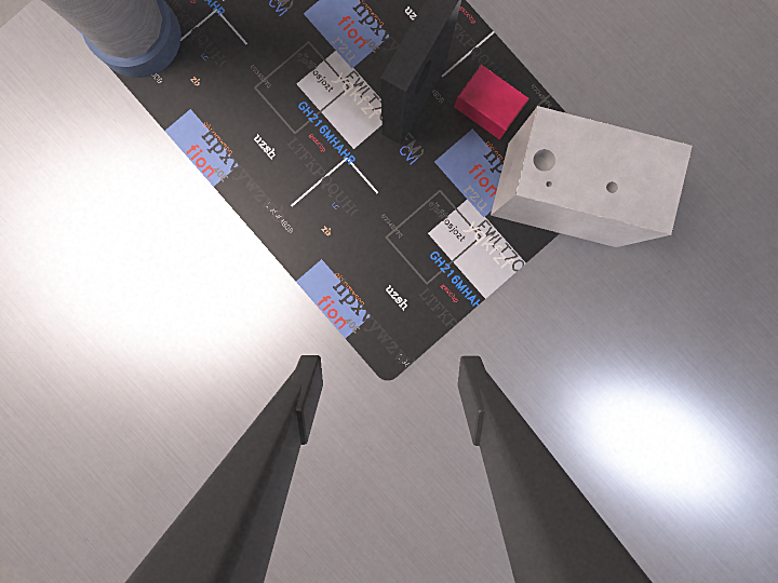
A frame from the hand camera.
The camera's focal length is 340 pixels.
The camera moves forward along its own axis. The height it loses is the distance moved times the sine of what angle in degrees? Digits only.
89
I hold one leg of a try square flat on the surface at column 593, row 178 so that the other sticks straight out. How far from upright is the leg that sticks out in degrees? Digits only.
0
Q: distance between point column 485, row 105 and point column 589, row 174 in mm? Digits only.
124
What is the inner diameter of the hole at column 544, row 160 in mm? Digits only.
19
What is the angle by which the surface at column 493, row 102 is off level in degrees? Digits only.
0
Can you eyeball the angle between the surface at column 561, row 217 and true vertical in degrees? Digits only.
0
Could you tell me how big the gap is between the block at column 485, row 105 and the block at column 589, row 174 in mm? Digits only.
10
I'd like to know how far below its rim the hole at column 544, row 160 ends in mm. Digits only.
13
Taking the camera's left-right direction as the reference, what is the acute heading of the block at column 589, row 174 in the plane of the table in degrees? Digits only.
14
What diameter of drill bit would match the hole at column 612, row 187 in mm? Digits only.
10
